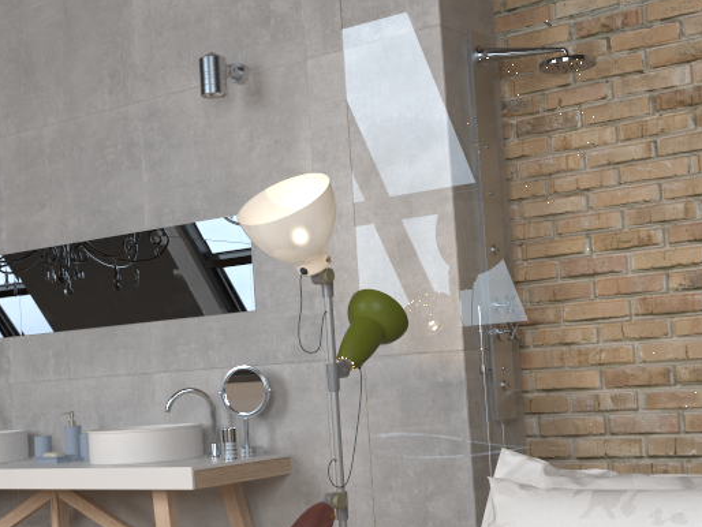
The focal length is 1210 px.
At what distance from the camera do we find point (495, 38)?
11.2ft

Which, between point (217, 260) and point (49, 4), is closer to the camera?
point (217, 260)

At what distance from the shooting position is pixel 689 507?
8.32 feet

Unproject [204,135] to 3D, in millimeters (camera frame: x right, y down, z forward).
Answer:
(-586, -508, 4829)

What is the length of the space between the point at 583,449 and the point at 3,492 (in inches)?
124

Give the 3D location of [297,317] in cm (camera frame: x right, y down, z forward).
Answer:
(-20, 20, 454)

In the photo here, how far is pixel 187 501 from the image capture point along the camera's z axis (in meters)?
4.80

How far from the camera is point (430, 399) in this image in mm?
3483

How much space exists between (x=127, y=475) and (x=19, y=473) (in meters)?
0.57

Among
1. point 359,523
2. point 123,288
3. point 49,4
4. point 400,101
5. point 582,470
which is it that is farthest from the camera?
point 49,4

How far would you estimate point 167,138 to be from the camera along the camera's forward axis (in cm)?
494

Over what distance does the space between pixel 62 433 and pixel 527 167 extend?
2.75m

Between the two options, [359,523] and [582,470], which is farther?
[359,523]

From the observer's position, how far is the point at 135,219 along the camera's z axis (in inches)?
198

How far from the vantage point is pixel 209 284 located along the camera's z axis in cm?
478

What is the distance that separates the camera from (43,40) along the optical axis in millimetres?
5377

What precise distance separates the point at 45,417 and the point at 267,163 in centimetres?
161

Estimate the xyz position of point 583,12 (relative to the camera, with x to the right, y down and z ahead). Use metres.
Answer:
(0.62, -0.66, 3.28)

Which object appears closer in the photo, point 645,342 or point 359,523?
point 645,342

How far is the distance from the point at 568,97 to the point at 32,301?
294 centimetres

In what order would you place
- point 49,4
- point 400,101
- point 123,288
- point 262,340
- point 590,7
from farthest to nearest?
point 49,4, point 123,288, point 262,340, point 400,101, point 590,7

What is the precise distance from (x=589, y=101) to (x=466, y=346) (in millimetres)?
746

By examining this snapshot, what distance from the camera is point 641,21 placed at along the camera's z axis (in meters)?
3.19
